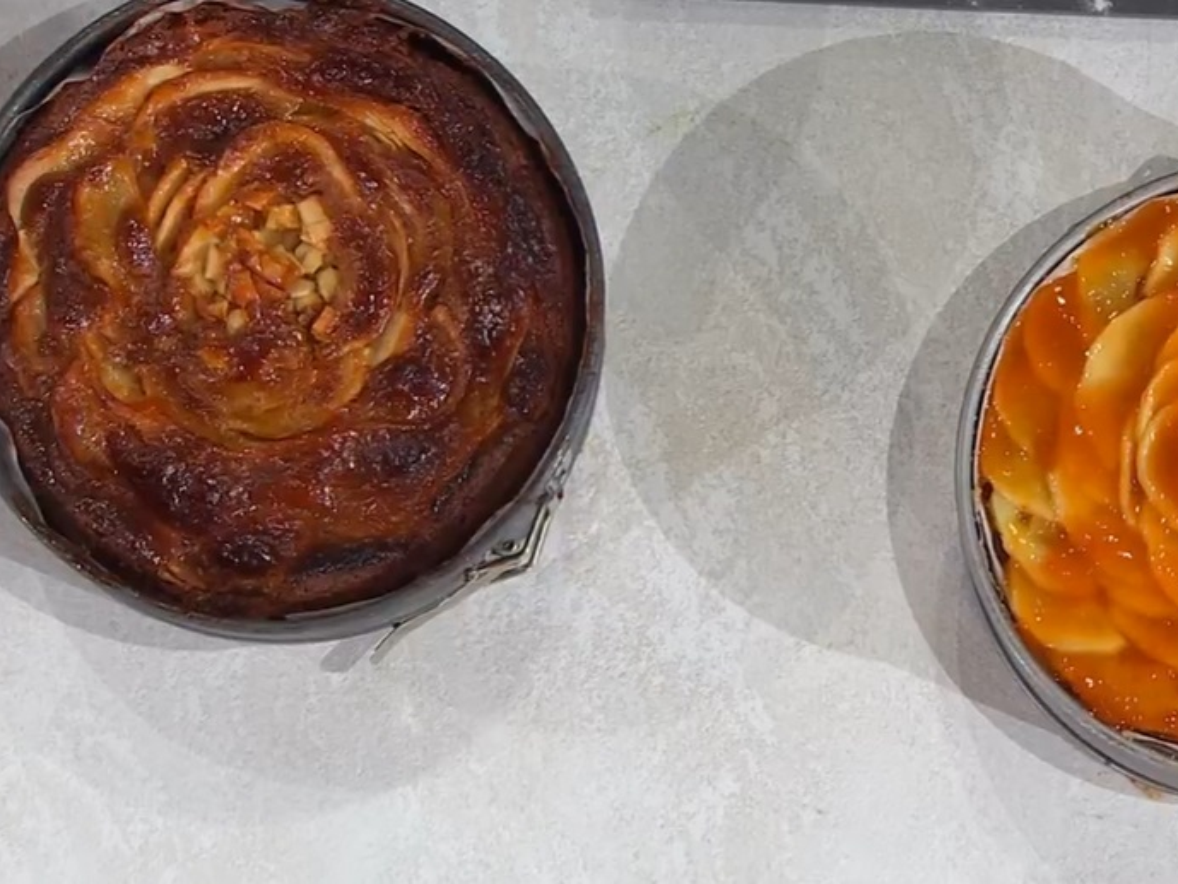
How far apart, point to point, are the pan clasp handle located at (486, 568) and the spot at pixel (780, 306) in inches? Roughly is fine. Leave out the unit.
7

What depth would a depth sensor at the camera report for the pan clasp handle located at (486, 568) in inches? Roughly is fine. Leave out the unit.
37

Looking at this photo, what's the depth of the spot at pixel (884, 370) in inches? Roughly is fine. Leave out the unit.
41

